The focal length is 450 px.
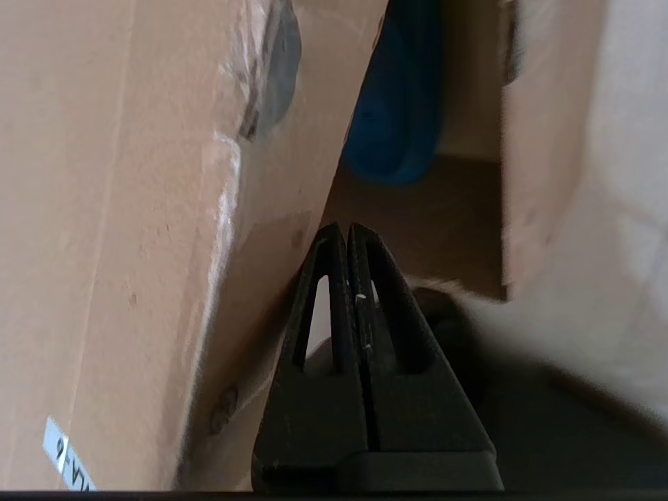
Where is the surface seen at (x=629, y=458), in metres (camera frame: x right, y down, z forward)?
(0.272, 0.193, 0.424)

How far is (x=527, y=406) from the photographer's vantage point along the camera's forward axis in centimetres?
45.2

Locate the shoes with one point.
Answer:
[393, 132]

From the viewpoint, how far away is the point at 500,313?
1.529ft

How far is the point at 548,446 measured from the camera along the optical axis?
42.3cm

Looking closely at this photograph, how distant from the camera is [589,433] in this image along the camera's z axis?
0.436 metres

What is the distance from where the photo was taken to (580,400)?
1.524ft

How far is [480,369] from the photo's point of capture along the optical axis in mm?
490

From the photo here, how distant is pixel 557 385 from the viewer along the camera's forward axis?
0.470 m

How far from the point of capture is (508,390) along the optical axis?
46.5 centimetres

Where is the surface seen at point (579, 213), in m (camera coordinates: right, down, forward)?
(0.186, -0.028, 0.350)
